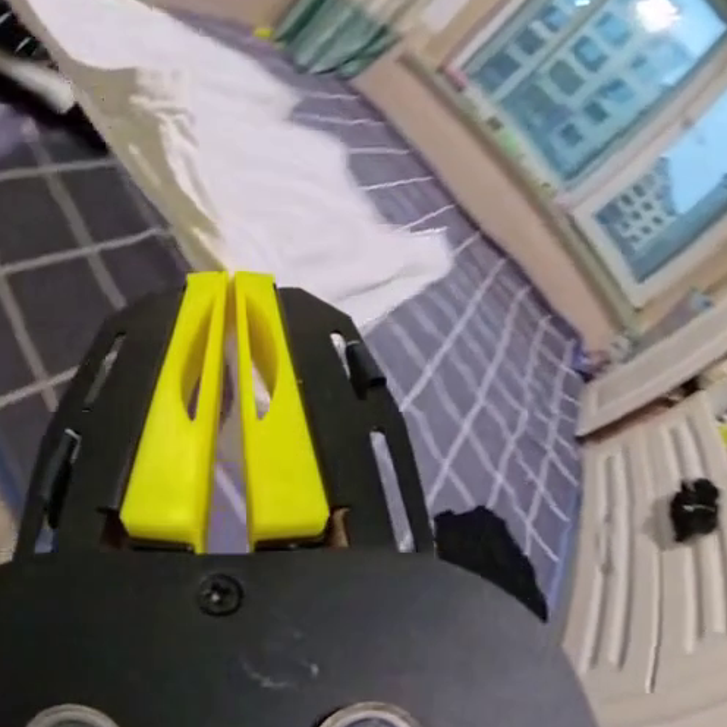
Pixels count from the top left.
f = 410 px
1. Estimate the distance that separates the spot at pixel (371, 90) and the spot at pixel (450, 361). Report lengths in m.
They're about 2.322 m apart.
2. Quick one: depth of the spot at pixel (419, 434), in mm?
Looks like 1435 mm.
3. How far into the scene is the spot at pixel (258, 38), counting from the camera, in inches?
Maybe 89.7 in.
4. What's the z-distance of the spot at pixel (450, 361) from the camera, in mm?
That's 1813 mm.
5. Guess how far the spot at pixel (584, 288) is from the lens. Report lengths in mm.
The camera is 2828 mm from the spot at pixel (584, 288).
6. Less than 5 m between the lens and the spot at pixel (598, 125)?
Yes.
